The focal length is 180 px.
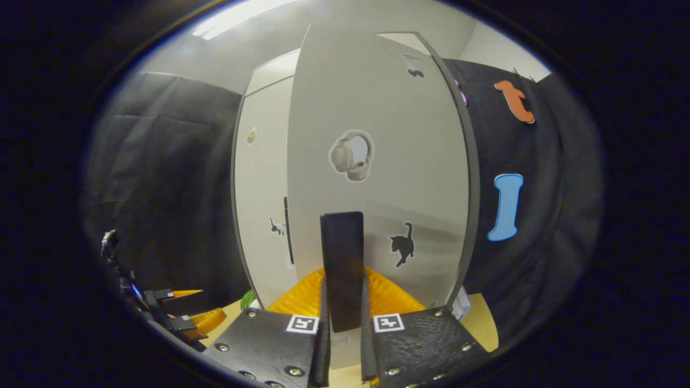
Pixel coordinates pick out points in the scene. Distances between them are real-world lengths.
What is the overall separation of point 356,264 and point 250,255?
120 millimetres

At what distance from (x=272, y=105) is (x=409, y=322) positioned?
0.720 ft

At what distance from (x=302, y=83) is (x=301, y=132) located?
0.184 ft

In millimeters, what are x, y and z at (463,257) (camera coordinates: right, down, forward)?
(118, 67, 135)

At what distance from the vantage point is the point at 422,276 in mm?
137

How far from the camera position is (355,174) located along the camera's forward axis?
0.410 ft

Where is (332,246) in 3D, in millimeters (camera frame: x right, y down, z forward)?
(-9, 36, 108)

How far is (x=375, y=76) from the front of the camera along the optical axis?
11.4 cm

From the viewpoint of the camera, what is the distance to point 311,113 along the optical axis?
11.7 centimetres

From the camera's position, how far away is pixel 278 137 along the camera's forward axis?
138mm

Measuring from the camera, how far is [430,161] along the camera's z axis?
0.411ft

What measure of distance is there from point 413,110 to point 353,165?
0.076 meters

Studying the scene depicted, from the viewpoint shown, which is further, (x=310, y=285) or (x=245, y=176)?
(x=245, y=176)

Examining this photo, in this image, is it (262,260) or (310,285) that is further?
(262,260)

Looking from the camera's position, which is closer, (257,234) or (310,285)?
(310,285)

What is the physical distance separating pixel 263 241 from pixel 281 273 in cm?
3.9

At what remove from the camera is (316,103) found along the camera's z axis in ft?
0.382

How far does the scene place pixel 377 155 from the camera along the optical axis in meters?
0.124

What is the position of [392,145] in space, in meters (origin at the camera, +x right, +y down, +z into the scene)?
(0.036, -0.046, 0.123)

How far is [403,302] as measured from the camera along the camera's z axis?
0.269 ft

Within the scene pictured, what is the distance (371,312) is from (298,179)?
4.32 inches
